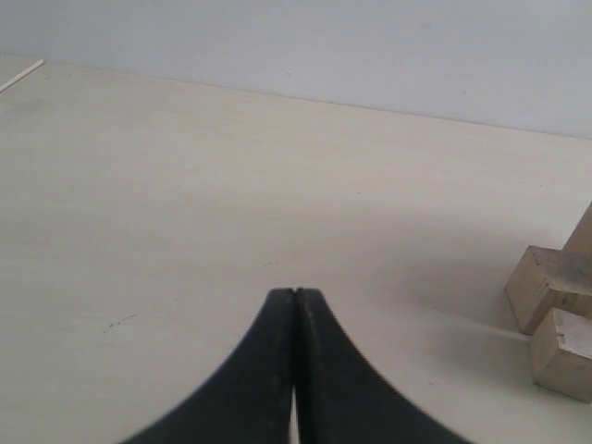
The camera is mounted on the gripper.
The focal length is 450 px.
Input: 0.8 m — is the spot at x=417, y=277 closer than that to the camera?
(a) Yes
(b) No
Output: a
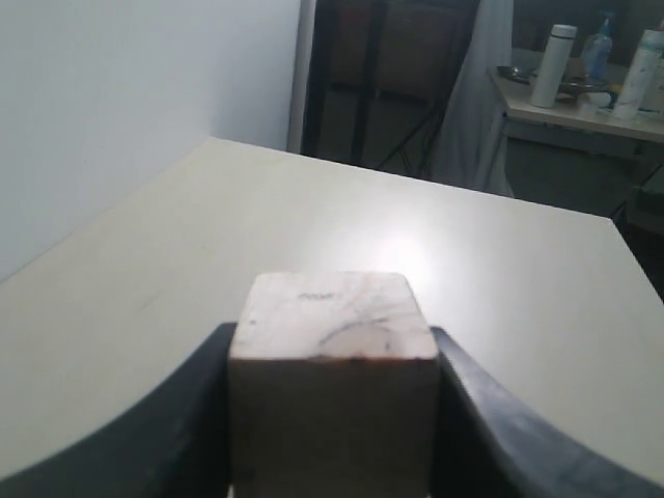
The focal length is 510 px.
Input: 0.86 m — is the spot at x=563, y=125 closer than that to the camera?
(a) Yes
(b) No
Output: b
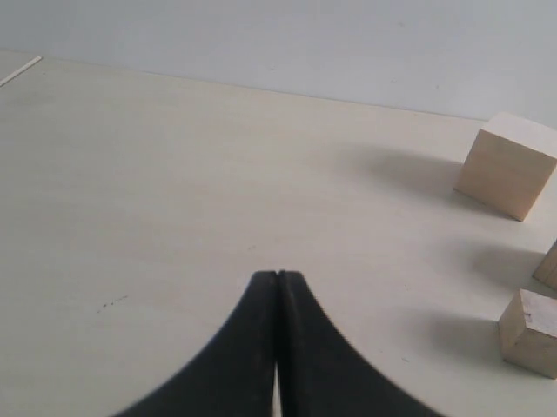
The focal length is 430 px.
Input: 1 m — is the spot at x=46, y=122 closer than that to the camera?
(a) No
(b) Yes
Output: b
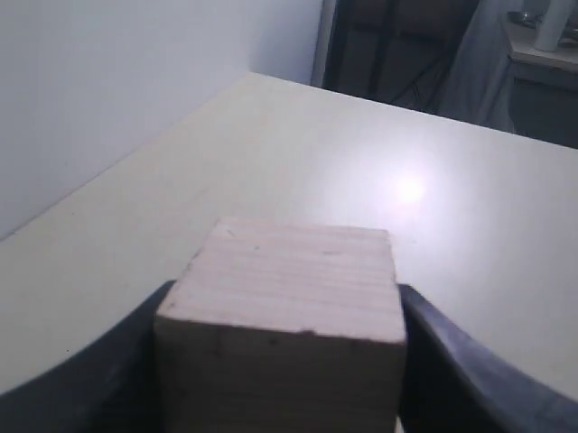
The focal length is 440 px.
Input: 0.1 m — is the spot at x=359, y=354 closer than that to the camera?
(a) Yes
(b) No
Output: a
